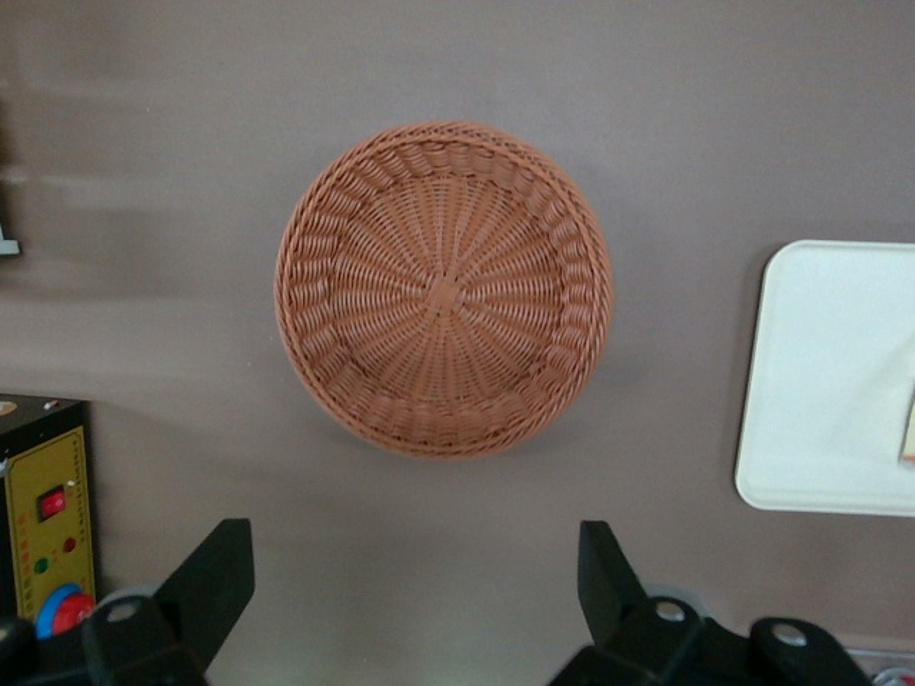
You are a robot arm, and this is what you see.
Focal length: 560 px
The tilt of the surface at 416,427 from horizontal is 51°.
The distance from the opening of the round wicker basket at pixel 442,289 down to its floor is 0.049 m.
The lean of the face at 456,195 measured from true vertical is 87°.
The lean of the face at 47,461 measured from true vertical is 1°.
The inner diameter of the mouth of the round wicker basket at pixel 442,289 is 0.273 m.
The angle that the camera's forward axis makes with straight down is 11°.
